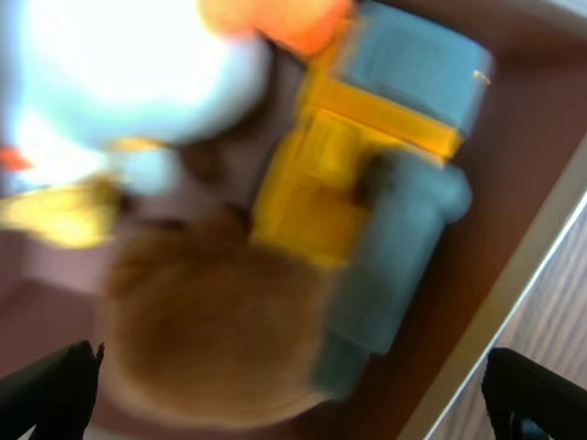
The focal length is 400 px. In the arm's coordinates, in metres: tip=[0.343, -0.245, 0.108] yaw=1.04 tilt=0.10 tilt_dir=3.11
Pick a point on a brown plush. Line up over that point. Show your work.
Brown plush: at (215, 301)
Where the gripper would land: (298, 263)
Offset right in the picture ≈ -0.030 m
Offset up in the picture ≈ -0.016 m
Picture right, in the arm's axes = (cos(yaw), sin(yaw)) = (cos(1.04), sin(1.04)) = (0.506, 0.862)
Picture up, in the arm's axes = (-sin(yaw), cos(yaw)) = (-0.862, 0.506)
Move = offset right · picture right + offset up · picture up = -0.030 · (0.506, 0.862) + (-0.016) · (-0.862, 0.506) = (-0.001, -0.034) m
Target = tip + move = (0.343, -0.245) + (-0.001, -0.034) = (0.342, -0.279) m
Length of the move = √((-0.001)² + (-0.034)²) = 0.034 m
Lined up before the move (within 0.02 m)? 0.034 ≥ 0.02, so no
